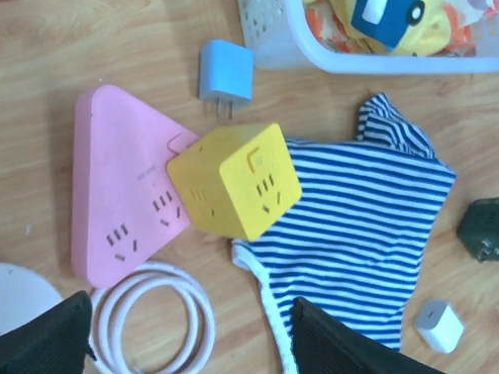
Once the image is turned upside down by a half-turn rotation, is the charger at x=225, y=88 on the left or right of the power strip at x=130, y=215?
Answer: left
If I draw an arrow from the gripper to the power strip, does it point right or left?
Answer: left
